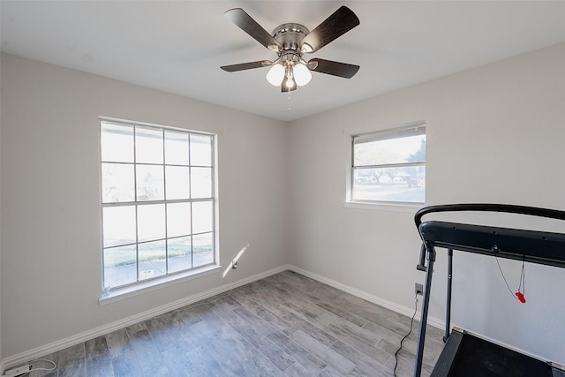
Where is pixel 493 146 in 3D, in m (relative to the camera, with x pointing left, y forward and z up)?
(-1.84, 2.09, 0.37)

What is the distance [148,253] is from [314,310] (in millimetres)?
1988

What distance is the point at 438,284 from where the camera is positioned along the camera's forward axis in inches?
94.3

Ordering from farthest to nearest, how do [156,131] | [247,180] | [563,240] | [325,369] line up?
[247,180]
[156,131]
[325,369]
[563,240]

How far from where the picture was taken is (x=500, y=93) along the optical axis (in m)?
2.04

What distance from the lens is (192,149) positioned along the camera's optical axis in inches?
119

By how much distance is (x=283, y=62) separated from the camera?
61.2 inches

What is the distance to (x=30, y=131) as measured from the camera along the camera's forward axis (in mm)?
1967

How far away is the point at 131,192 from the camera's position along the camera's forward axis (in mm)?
2564

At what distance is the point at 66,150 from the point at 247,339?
7.76ft

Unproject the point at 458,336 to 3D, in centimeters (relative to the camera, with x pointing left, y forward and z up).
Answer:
(-142, 192, -119)

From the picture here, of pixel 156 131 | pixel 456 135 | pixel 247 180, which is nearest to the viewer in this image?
pixel 456 135

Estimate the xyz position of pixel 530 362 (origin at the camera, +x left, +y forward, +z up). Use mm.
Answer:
(-1712, 1653, -1203)

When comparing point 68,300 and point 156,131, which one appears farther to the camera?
point 156,131

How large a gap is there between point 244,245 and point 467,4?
3.23 meters

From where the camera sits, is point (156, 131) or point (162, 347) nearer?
point (162, 347)

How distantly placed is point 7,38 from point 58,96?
18.6 inches

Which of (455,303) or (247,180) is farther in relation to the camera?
(247,180)

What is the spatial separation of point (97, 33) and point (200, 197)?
190cm

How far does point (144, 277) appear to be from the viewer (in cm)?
267

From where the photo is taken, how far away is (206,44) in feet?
5.89

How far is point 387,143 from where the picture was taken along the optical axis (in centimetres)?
288

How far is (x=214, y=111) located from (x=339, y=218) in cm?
218
